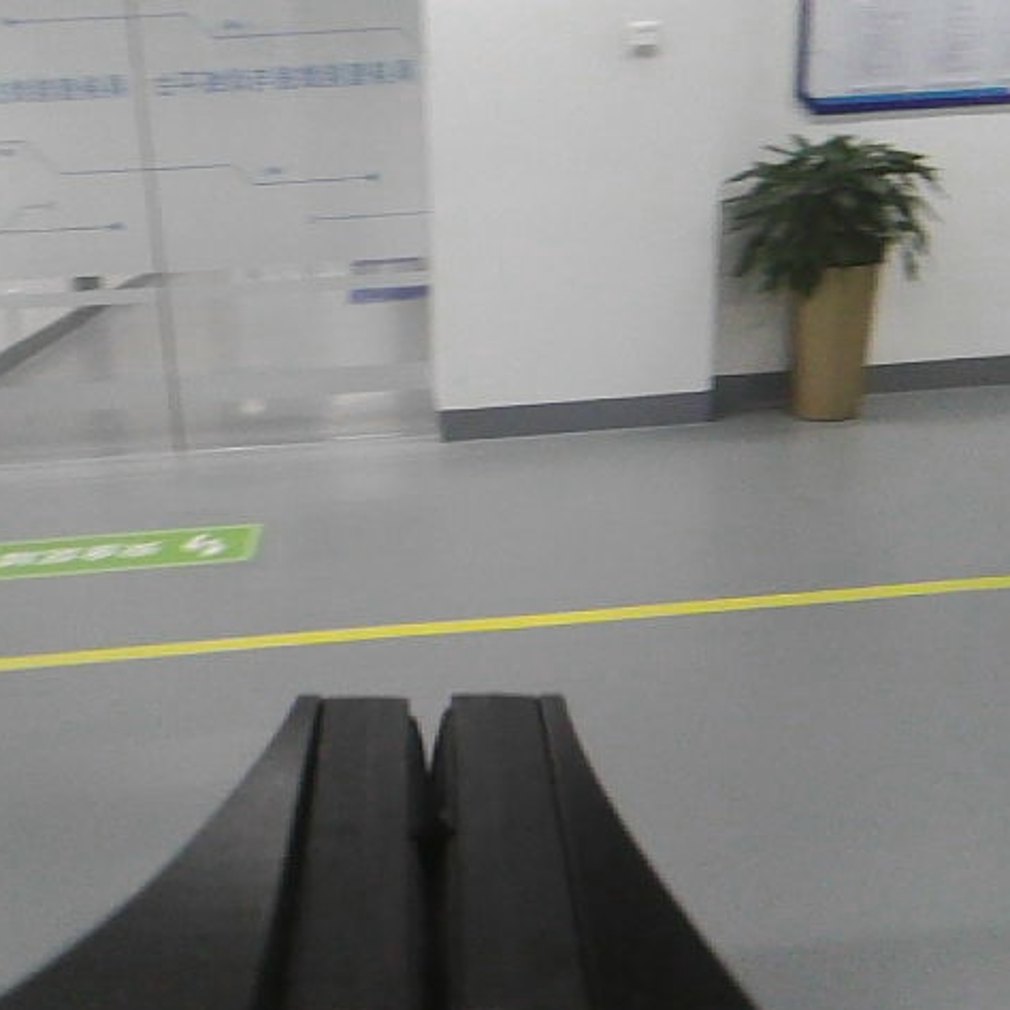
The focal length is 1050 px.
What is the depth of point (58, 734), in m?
1.90
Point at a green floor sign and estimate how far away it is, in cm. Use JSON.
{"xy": [205, 544], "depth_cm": 275.9}
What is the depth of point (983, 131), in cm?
357.4
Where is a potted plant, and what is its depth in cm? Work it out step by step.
Location: (821, 212)
Endpoints: (792, 389), (843, 134)
Apparent size = √((843 - 792)² + (389 - 134)²) = 260 px
Real size ≈ 83.8 cm
Depth = focal length × real size / apparent size = 1050 × 83.8 / 260 = 338.4 cm
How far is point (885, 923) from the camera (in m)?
1.35
